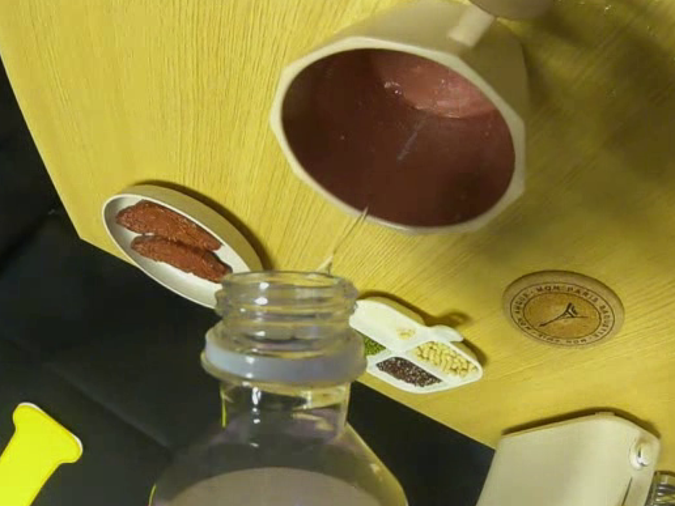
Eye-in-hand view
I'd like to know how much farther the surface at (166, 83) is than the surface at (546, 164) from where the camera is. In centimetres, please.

6.2 cm farther.

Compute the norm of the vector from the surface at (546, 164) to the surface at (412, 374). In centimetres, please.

Best guess: 34.4 cm.

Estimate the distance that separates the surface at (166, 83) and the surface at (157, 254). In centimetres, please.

Straight line: 28.0 cm.

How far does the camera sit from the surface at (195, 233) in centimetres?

Its depth is about 42.8 cm.

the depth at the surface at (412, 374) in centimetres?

48.3 cm or so.

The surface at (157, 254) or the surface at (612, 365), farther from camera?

The surface at (157, 254) is the farther one.

